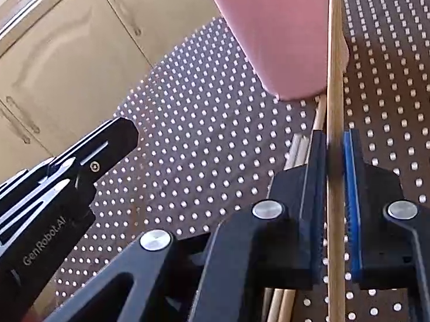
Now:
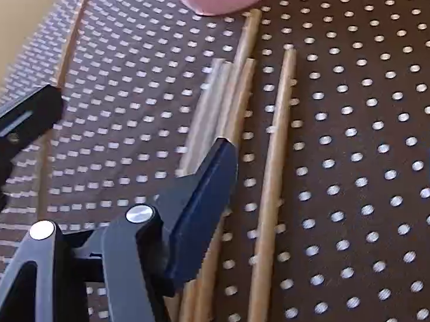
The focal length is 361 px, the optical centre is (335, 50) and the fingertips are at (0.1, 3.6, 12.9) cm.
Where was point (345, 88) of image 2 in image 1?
[396, 157]
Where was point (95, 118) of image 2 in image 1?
[191, 178]
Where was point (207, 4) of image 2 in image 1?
[284, 90]
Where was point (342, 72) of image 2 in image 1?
[394, 149]
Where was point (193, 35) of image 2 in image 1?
[274, 115]
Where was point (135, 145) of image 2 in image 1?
[230, 199]
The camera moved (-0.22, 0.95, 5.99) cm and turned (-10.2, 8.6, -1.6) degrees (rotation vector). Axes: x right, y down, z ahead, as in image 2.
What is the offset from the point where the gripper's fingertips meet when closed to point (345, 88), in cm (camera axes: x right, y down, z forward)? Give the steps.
In image 1: (396, 157)
Lens distortion: small
Corrected for the turn = (396, 157) rotated by (10.2, -8.6, 1.6) degrees = (338, 90)
Parallax in x = 338 − 345 = -7 px, too small to triangulate
Depth ≈ 16.9 cm
Right of the camera = (x − centre x) × depth / focal length = (345 − 335) × 16.9 / 361 = 0.5 cm
Down from the camera = (y − centre y) × depth / focal length = (88 − 50) × 16.9 / 361 = 1.8 cm
Offset = (right, down, depth) − fingertips = (0.5, 1.8, 16.9) − (0.1, 3.6, 12.9) = (0.4, -1.8, 4.0) cm
Is that point where the fingertips would close? no
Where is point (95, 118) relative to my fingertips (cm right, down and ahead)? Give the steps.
In image 1: (191, 178)
Lens distortion: too large to triangulate
Depth ≈ 18.4 cm
Right of the camera ≈ -14.8 cm
Down from the camera ≈ 4.3 cm
Offset = (right, down, depth) − fingertips = (-14.8, 4.3, 18.4) − (0.1, 3.6, 12.9) = (-14.9, 0.7, 5.5) cm
Is that point where the fingertips would close? no
